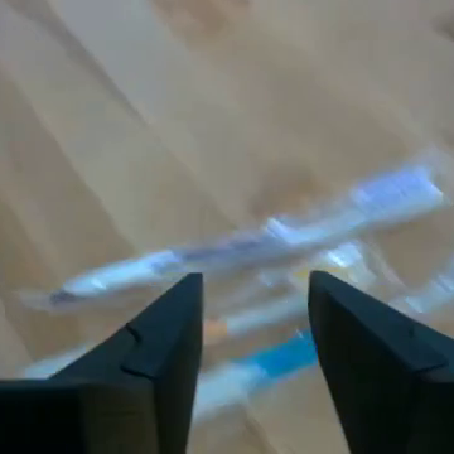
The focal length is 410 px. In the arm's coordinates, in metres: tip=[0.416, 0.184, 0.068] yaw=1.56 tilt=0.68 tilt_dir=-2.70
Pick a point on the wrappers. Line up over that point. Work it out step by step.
Wrappers: pixel (279, 240)
Going straight down, the gripper lands at: (307, 303)
Error right in the image ≈ -0.011 m
Error up in the image ≈ 0.029 m
Image right, in the arm's axes = (cos(yaw), sin(yaw)) = (cos(1.56), sin(1.56)) = (0.011, 1.000)
Image up, in the arm's axes = (-sin(yaw), cos(yaw)) = (-1.000, 0.011)
Move = error right × image right + error up × image up = -0.011 × (0.011, 1.000) + 0.029 × (-1.000, 0.011) = (-0.029, -0.011) m
New position = tip + move = (0.416, 0.184) + (-0.029, -0.011) = (0.387, 0.173) m
Distance to move = √((-0.029)² + (-0.011)²) = 0.031 m
Lined up before the move (within 0.02 m)? 0.031 ≥ 0.02, so no
